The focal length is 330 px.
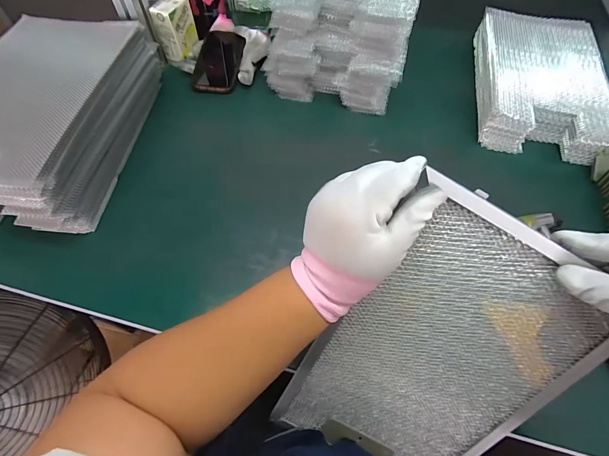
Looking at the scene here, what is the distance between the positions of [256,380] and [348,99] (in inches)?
19.20

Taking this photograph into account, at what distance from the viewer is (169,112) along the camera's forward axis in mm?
586

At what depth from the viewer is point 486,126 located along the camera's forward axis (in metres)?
0.55

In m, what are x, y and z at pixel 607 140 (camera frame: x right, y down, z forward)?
(0.478, -0.138, 0.522)

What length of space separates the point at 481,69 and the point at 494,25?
0.11 m

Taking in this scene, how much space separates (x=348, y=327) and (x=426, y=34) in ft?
3.23

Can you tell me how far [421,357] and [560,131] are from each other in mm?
479

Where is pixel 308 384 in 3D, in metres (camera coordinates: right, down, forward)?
(0.005, 0.179, 0.386)

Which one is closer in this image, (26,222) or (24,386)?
(26,222)

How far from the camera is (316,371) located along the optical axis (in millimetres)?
374

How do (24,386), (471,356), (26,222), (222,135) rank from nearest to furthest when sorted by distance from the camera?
(471,356)
(26,222)
(222,135)
(24,386)

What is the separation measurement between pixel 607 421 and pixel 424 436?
217 millimetres

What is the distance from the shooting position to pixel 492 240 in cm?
26.4

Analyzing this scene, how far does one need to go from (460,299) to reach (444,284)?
0.061 feet

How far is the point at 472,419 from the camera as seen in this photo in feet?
1.13

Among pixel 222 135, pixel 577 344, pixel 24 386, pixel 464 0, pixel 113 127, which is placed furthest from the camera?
pixel 464 0

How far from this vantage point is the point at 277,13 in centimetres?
49.9

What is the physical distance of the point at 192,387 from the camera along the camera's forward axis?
26.0 cm

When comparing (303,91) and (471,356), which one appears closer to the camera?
(471,356)

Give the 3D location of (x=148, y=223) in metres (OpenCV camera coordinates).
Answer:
(-0.228, -0.007, 0.487)

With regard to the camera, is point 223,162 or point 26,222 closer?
point 26,222

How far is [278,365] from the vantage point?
29.0 centimetres

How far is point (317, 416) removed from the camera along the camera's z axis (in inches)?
15.95
